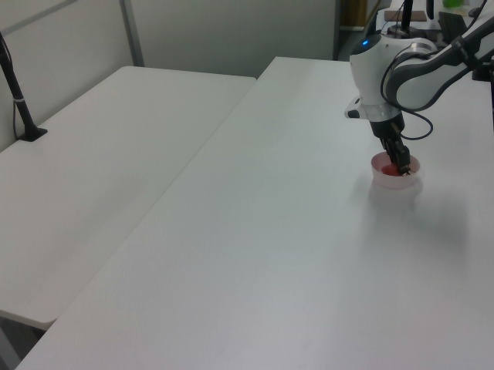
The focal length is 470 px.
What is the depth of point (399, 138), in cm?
110.1
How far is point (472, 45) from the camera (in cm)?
84.2
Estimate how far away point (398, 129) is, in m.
1.089
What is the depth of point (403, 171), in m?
1.163
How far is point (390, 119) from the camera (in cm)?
109.0
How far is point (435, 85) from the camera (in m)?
0.893
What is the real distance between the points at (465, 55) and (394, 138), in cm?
28.1
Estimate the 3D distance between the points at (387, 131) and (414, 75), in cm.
21.1
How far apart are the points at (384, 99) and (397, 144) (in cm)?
12.9
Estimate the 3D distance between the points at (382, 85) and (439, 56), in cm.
15.5
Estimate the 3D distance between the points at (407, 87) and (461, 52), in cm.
10.9
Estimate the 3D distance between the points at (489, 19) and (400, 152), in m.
0.350
